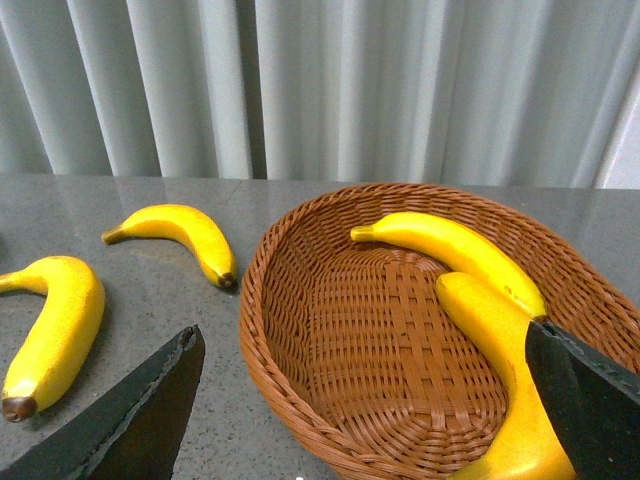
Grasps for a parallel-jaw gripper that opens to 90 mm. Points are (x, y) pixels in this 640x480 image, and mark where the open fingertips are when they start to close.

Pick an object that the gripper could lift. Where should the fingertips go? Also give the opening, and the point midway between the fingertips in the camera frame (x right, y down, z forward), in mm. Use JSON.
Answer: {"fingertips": [[163, 257], [222, 226]], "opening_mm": 83, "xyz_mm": [-138, -4, 438]}

